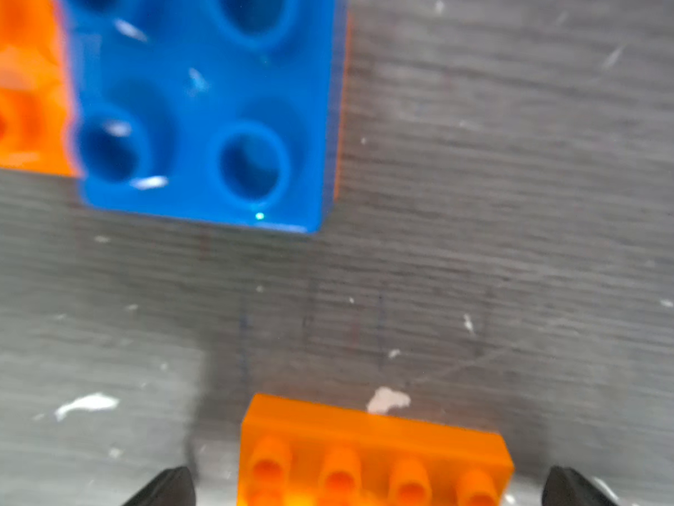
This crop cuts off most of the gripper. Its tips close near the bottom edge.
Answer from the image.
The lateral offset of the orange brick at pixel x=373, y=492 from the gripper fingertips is 0.1 in to the left.
